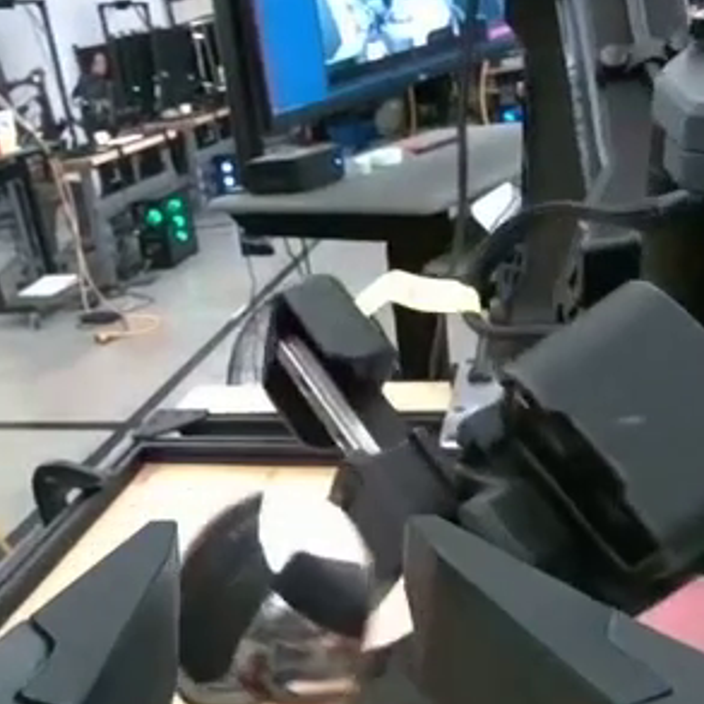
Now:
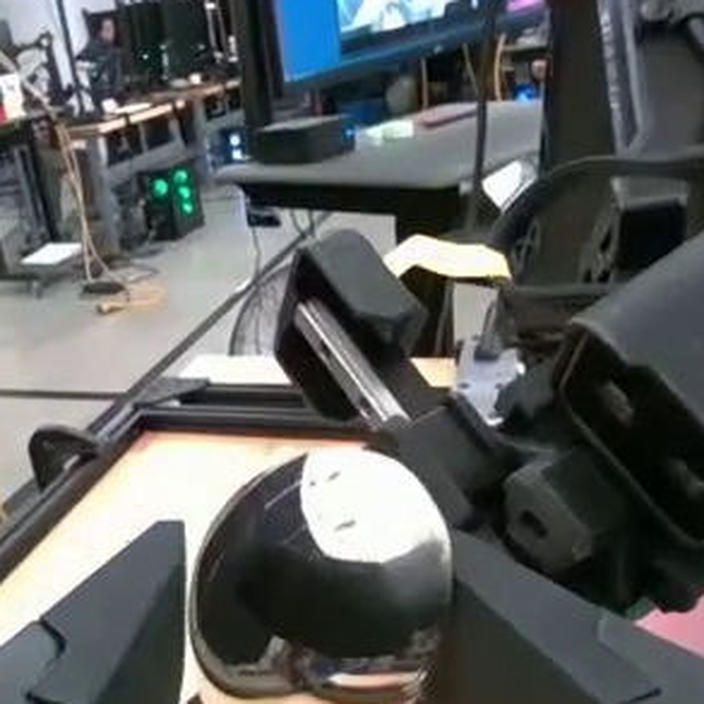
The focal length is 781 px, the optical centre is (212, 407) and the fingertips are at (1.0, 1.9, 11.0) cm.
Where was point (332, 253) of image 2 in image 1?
[306, 298]
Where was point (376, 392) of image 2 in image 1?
[350, 426]
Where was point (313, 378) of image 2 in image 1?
[297, 411]
